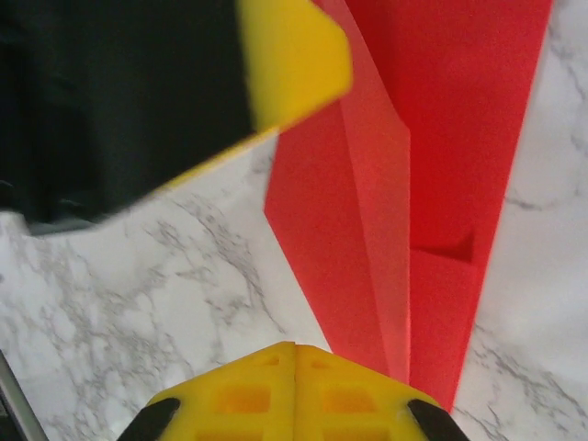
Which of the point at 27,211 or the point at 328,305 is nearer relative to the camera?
the point at 27,211

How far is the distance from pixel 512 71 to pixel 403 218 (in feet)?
0.188

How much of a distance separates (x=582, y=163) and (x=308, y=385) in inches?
3.99

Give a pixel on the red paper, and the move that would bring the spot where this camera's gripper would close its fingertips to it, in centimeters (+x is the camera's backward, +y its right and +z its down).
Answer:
(433, 139), offset (-3.1, 4.7, -6.5)

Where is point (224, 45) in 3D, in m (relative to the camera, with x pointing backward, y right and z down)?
(-0.070, -0.013, -0.035)

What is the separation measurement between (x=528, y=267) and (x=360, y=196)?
0.061 metres

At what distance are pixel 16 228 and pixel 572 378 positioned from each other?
428 mm

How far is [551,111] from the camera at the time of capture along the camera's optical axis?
0.109m

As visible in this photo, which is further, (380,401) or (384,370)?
(384,370)

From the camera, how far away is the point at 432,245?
12.4 centimetres

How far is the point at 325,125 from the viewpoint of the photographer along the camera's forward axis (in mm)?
152

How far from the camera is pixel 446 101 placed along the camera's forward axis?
0.122 metres

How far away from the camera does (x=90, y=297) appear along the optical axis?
262 mm

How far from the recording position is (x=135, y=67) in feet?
0.223

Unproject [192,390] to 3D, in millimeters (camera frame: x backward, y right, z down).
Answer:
(-67, -19, 31)

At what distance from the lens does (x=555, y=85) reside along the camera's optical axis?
0.358 feet

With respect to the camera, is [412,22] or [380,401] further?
[412,22]

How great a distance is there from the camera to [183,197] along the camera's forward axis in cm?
20.7
